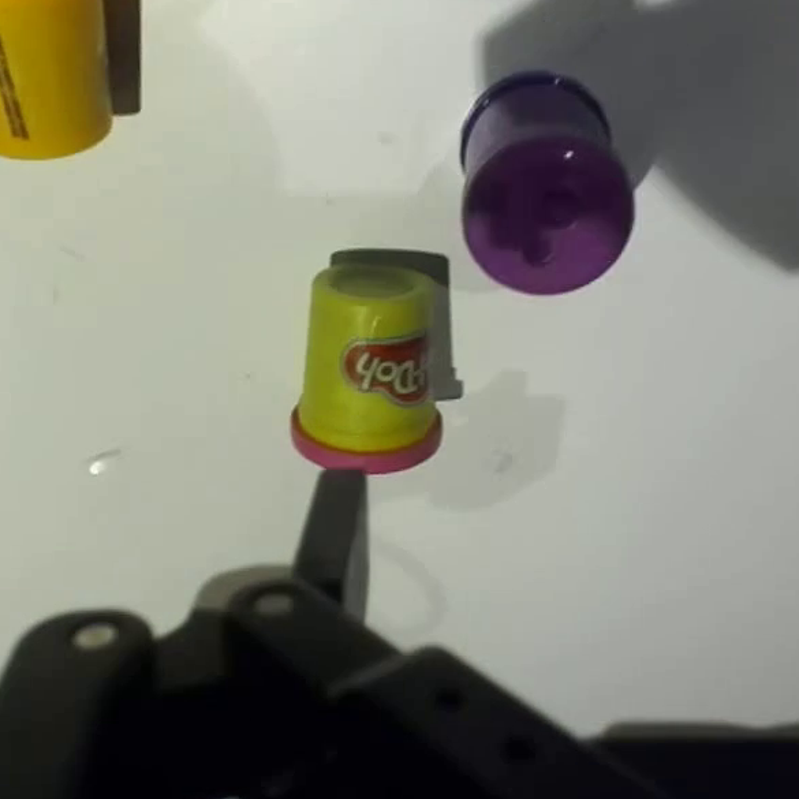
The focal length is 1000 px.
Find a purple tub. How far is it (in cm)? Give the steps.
Position in the image: (545, 191)
Edge pixels: (464, 185), (632, 181)
Apparent size = √((632 - 464)² + (185 - 181)²) = 168 px
Actual size ≈ 4.3 cm
Depth = focal length · actual size / apparent size = 1000 · 4.3 / 168 = 25.6 cm
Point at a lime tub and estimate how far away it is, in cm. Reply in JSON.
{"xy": [368, 369], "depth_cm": 29.3}
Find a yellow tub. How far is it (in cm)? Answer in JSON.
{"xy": [22, 52], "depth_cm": 24.8}
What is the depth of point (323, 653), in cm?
10.6
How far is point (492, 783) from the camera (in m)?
0.08
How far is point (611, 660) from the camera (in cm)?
44.3
